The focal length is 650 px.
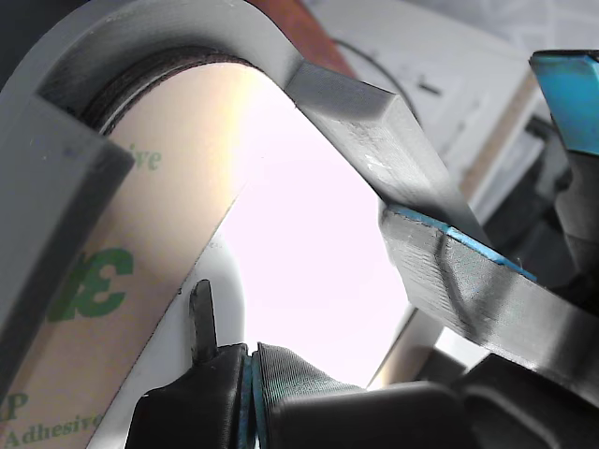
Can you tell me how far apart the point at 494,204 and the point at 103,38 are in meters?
1.976

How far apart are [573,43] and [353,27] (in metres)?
0.812

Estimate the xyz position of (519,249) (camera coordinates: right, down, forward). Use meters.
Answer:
(0.674, 0.032, 1.980)

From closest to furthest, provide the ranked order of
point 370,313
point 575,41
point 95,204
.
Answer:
point 95,204 → point 370,313 → point 575,41

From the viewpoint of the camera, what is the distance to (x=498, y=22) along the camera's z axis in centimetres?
189.2

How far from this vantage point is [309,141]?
0.395 feet

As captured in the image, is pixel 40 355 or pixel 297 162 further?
pixel 297 162

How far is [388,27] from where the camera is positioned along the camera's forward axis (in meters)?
1.752

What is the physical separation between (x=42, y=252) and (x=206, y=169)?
1.54 inches

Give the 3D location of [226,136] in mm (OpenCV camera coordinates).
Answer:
(-13, -16, 102)

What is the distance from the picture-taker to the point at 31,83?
79 mm

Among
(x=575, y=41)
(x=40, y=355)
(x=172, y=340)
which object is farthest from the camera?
(x=575, y=41)

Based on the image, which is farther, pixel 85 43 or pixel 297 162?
pixel 297 162

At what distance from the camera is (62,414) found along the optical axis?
0.099 meters

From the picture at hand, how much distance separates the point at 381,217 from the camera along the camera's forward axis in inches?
6.07

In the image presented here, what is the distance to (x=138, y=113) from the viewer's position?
0.086 m

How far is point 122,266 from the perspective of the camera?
0.096 metres

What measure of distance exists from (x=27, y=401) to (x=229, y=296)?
0.046m

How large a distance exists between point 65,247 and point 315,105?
0.058 m

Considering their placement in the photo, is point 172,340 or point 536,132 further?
point 536,132

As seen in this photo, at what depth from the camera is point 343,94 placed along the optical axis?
111mm

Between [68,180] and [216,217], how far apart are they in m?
0.043

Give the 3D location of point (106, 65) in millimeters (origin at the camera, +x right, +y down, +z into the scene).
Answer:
(-29, -25, 86)
